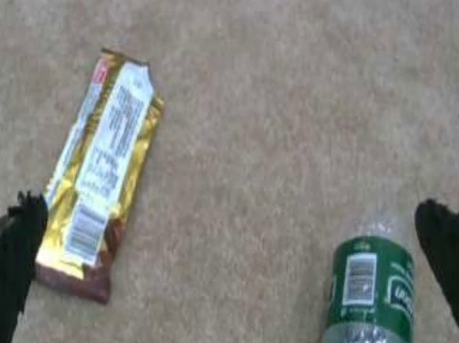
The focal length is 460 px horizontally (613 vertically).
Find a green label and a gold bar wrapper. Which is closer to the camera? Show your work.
Green label: pixel (370, 318), depth ~ 29.7 cm
Gold bar wrapper: pixel (101, 172), depth ~ 36.3 cm
Compare the depths: 29.7 < 36.3
Closer: green label
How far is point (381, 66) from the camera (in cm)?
52.4
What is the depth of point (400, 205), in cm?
42.7
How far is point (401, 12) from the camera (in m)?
0.58
